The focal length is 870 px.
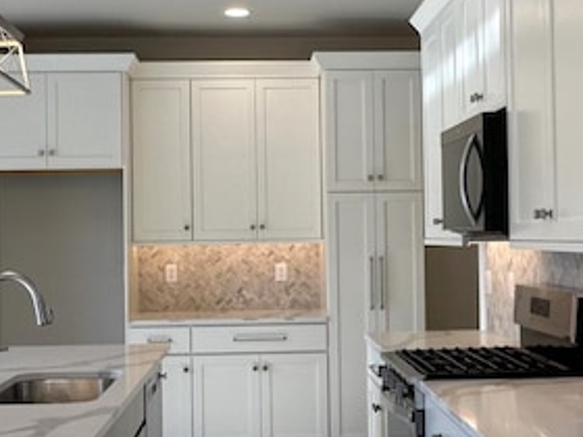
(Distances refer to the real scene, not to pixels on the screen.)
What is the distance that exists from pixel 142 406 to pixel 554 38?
2017 millimetres

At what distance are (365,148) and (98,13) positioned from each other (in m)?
1.75

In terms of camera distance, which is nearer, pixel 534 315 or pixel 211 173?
pixel 534 315

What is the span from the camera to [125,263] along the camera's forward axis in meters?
5.18

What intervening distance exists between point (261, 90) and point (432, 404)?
9.94 feet

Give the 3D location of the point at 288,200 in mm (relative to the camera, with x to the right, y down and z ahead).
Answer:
(-20, -110, 5351)

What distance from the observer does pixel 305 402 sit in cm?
515

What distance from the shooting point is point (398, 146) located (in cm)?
521

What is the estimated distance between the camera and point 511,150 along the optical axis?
8.77ft

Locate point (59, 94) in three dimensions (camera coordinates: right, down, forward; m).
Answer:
(-1.37, -0.73, 5.11)

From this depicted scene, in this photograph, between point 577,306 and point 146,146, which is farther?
point 146,146

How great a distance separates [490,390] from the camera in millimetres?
2637

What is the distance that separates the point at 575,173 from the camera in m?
2.17

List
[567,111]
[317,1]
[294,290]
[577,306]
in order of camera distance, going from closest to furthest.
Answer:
1. [567,111]
2. [577,306]
3. [317,1]
4. [294,290]

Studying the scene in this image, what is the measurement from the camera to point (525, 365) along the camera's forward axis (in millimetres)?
2958

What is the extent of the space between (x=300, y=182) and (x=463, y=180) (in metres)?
2.60

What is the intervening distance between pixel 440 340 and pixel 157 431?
50.3 inches

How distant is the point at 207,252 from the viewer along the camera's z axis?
566cm

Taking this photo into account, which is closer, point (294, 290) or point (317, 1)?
point (317, 1)

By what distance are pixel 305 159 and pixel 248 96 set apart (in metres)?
0.52

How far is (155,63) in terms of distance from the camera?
5332 mm

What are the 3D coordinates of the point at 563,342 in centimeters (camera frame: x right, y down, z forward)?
(94, 43, 299)

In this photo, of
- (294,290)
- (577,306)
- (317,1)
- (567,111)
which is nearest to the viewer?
(567,111)
